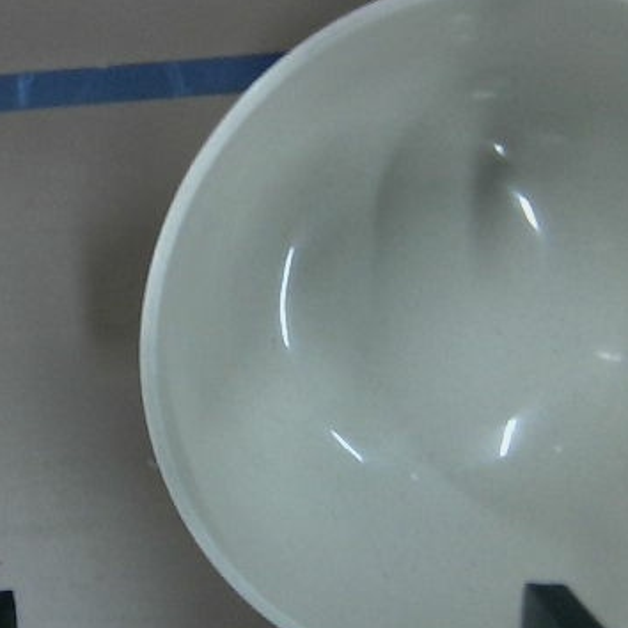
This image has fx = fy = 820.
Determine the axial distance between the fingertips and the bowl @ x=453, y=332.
79 millimetres in the pointing direction.
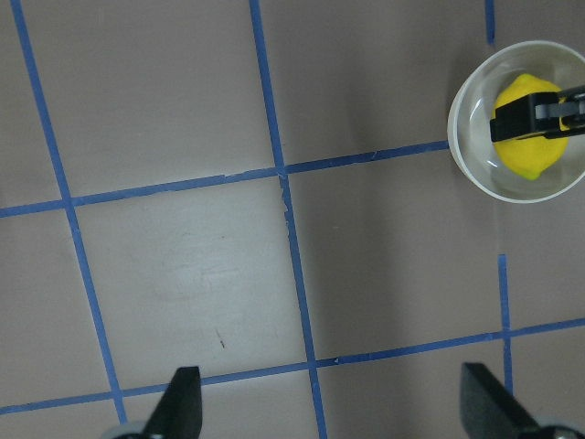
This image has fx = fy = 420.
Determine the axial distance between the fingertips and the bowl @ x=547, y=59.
270 millimetres in the pointing direction.
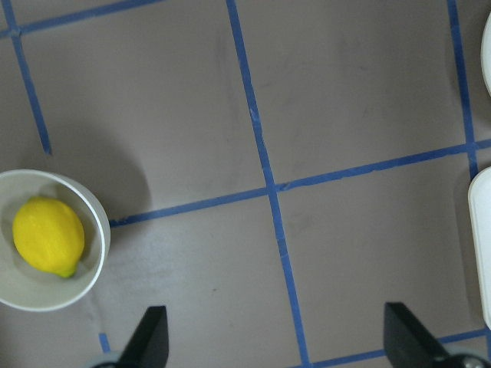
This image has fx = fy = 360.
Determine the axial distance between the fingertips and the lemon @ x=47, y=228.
212 millimetres in the pointing direction.
